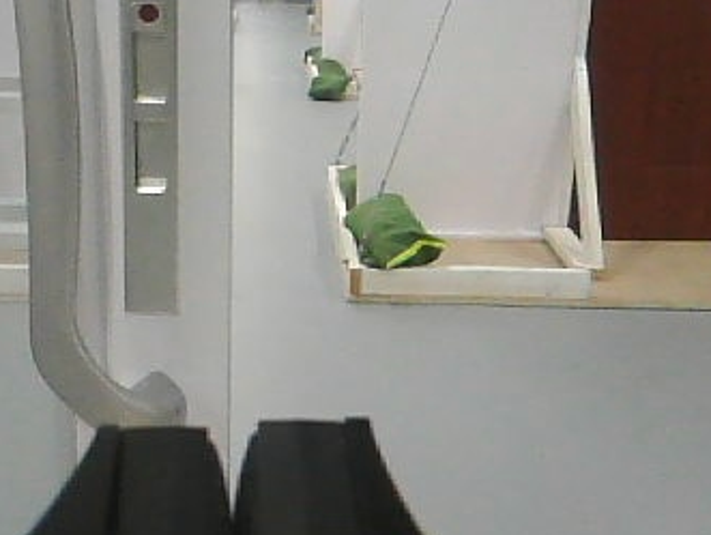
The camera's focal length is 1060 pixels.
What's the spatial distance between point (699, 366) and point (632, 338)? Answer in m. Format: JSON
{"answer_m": 0.19}

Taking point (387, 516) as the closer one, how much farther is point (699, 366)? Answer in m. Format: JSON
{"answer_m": 2.41}

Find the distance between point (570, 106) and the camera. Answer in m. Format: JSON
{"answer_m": 3.18}

